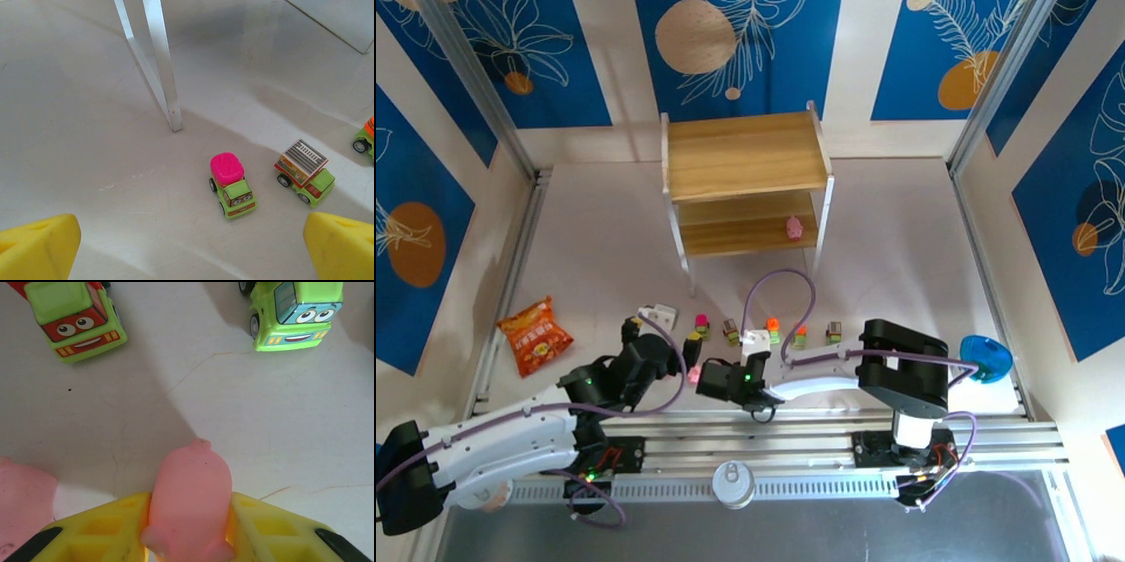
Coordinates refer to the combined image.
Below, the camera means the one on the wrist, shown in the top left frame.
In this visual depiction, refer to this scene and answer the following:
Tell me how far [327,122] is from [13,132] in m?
0.367

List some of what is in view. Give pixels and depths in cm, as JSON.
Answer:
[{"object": "magenta-topped car", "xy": [230, 184], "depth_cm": 19.1}]

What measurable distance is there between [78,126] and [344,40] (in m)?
0.384

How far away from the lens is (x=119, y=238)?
0.658 ft

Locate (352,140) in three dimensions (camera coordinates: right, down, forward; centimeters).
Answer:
(17.4, 0.1, 23.9)

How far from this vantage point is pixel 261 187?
218 mm

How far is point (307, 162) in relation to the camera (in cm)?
18.9

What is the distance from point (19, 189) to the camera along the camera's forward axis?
233 millimetres

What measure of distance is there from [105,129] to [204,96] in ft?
0.413

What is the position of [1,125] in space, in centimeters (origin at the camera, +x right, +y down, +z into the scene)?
(-23.0, -1.7, 28.1)

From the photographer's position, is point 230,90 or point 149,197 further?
point 230,90

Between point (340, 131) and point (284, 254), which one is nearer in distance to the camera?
point (284, 254)

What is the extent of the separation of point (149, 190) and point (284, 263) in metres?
0.132

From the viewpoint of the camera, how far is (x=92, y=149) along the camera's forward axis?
25.4 centimetres

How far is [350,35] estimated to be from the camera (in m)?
0.335

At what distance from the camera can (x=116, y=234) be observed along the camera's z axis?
0.203 m

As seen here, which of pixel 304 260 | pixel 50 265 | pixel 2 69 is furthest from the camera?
pixel 2 69

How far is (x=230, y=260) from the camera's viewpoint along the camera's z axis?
0.609 ft
